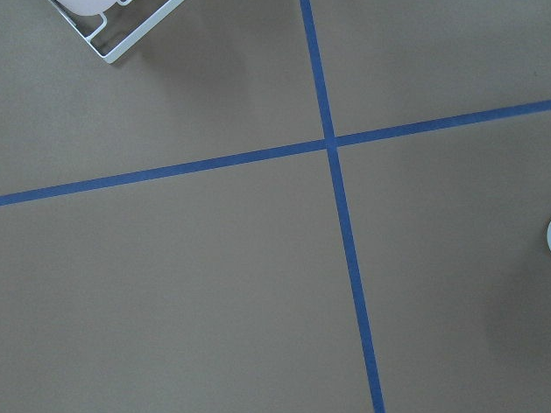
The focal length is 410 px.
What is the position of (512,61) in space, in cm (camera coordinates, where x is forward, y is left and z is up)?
(39.2, -22.8, 14.0)

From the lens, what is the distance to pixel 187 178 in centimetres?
40.2

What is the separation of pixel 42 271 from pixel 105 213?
8.5cm

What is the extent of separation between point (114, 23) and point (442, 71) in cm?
33.1

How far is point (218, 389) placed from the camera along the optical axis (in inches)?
15.25

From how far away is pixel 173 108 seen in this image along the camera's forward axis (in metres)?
0.408

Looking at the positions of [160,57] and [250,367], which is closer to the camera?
[250,367]

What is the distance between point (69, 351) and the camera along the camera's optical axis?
398 mm

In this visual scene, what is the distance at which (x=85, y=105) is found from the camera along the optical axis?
413mm

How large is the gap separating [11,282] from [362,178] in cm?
36.2

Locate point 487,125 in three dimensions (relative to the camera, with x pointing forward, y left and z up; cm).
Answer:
(38.9, -20.3, 7.8)

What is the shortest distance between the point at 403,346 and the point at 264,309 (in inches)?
5.32

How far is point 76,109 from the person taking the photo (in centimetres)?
41.4

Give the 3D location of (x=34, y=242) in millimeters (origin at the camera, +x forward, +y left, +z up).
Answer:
(407, 241, -36)

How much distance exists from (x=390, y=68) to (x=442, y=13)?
2.97 inches

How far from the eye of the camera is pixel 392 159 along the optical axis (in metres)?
0.392

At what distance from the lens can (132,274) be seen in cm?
39.9

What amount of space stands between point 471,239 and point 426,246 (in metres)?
0.043

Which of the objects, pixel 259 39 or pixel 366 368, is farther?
pixel 259 39

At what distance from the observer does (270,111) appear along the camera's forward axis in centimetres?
40.2
